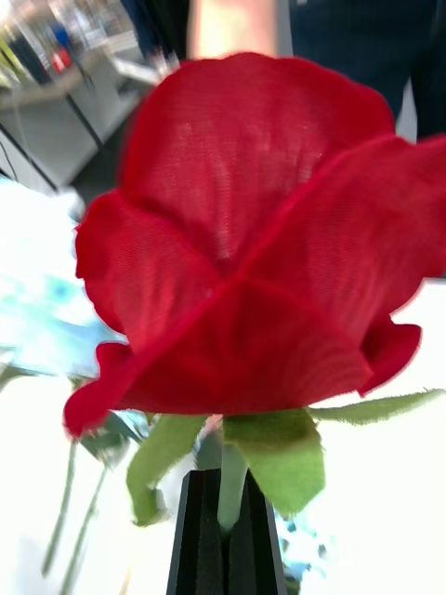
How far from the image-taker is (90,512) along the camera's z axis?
0.45 meters

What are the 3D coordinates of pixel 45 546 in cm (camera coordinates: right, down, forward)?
(-21.3, 30.4, 44.3)

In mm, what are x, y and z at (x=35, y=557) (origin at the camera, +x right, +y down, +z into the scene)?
(-222, 315, 440)

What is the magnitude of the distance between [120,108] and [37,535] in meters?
3.07

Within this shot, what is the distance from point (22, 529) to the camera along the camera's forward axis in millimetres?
467

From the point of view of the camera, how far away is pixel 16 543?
1.507ft

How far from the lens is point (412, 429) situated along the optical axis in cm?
37.1

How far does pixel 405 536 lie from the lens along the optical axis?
0.33 metres

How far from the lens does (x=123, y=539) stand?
1.359ft

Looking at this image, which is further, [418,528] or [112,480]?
[112,480]

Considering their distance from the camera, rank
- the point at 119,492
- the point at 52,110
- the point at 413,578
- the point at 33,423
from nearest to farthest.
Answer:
1. the point at 413,578
2. the point at 119,492
3. the point at 33,423
4. the point at 52,110

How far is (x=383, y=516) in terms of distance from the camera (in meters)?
0.34

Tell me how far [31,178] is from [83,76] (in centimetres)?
90.5

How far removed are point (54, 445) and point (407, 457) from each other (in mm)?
459

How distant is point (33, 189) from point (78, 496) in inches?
95.26

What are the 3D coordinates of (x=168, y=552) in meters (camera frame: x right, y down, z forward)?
(-0.053, 0.273, 0.389)

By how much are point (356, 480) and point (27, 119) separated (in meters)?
2.68

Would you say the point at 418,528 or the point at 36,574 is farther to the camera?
the point at 36,574

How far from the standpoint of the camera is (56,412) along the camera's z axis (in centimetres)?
55.9

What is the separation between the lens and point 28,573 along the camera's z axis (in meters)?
0.43

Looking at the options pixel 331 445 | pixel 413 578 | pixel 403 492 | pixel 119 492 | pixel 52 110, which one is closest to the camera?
pixel 413 578

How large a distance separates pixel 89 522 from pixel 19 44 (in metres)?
2.14

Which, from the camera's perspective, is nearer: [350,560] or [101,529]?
[350,560]
